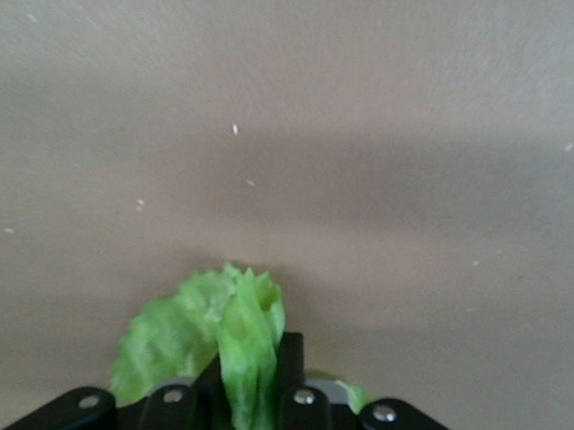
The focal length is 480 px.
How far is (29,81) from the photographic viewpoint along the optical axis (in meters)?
0.148

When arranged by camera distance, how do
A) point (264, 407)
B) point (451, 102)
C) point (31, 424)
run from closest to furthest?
point (31, 424)
point (264, 407)
point (451, 102)

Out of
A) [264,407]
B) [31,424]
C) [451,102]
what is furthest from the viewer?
[451,102]

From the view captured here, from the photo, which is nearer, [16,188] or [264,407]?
[264,407]

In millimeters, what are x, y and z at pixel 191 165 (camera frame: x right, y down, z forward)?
(-31, -16, 157)

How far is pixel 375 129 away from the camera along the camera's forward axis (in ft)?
0.514

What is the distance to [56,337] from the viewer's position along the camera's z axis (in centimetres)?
17.2

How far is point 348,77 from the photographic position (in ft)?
0.498

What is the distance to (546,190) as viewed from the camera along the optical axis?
0.165 meters

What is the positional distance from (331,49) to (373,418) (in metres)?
0.106

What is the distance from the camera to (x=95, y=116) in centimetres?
15.2

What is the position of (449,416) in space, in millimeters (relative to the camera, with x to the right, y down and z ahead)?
(63, 78, 188)

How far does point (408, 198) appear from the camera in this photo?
16.4cm

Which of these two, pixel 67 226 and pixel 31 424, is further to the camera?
pixel 67 226

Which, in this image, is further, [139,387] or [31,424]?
[139,387]

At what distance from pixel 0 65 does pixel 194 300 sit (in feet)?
0.311

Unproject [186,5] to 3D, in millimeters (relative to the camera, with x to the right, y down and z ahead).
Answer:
(-31, -64, 144)

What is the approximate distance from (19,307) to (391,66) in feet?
0.492

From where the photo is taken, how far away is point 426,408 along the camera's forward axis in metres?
0.186

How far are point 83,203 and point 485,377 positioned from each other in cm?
15.8

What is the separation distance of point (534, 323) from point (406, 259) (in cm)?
5.7

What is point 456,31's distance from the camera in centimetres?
14.9
